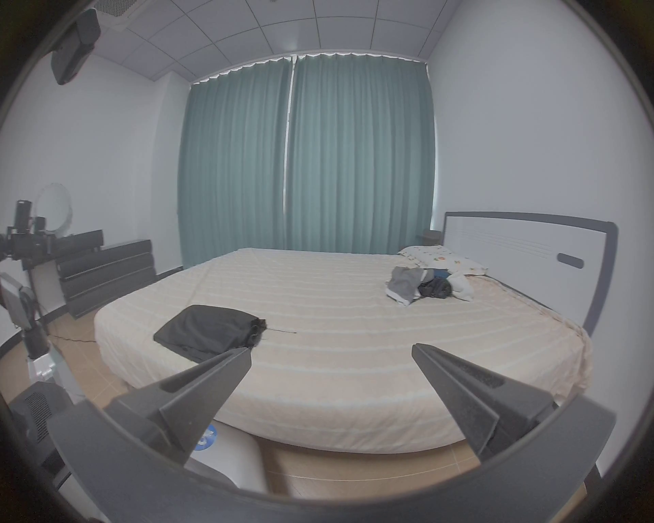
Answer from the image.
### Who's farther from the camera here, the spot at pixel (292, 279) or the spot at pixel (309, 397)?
the spot at pixel (292, 279)

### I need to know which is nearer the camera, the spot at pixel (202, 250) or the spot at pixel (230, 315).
the spot at pixel (230, 315)

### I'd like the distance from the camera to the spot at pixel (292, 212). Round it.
1.95 metres

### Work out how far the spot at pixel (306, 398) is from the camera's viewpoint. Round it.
0.29 metres

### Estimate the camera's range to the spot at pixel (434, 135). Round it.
1.56 metres

